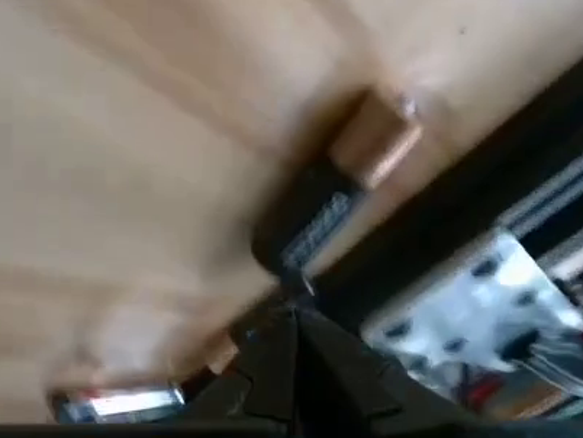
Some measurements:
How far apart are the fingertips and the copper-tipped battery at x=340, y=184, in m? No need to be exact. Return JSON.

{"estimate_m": 0.04}

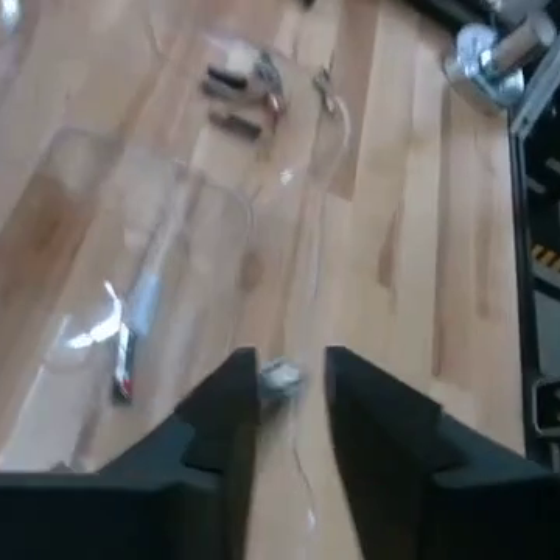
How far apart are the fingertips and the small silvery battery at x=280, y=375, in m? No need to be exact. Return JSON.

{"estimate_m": 0.21}

